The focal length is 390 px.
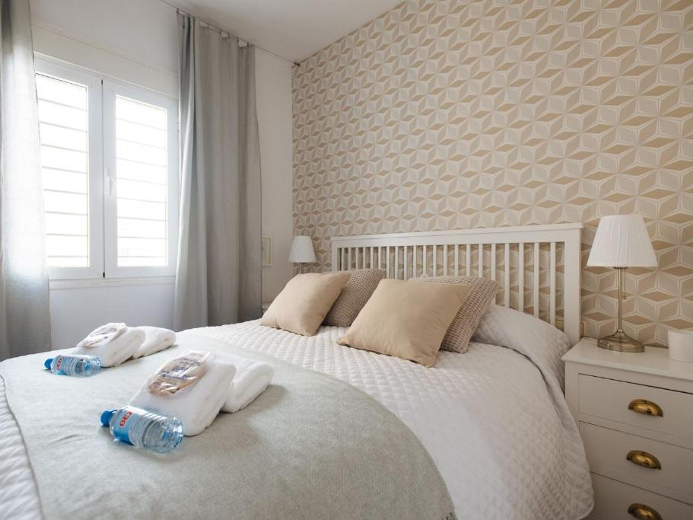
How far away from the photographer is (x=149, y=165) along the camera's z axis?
256 centimetres

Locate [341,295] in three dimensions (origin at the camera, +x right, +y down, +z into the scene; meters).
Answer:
(-0.03, 0.20, 2.18)

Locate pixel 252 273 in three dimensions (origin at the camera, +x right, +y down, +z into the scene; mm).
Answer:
(-732, 107, 2982)

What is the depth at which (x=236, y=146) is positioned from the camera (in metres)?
2.88

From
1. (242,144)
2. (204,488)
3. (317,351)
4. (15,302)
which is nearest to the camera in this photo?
(204,488)

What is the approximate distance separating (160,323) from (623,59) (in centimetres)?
299

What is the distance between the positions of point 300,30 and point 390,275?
1.95 meters

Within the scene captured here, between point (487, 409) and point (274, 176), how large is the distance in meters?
2.63

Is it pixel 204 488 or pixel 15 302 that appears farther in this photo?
pixel 15 302

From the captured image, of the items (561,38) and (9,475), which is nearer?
(9,475)

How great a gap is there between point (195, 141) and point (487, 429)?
97.9 inches

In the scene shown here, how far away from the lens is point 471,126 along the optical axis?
2270mm

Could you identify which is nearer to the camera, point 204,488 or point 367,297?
point 204,488

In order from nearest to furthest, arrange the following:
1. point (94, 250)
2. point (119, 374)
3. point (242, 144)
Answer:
1. point (119, 374)
2. point (94, 250)
3. point (242, 144)

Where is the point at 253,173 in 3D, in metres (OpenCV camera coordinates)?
(-0.73, -0.68, 3.00)

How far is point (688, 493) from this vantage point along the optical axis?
4.20ft

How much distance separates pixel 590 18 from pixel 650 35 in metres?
0.27

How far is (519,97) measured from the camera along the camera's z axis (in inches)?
82.3

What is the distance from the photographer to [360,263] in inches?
112

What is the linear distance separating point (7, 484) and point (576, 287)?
6.82 ft

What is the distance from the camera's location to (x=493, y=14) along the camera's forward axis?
218cm

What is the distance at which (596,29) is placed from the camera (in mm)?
1858

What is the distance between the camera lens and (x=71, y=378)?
113cm
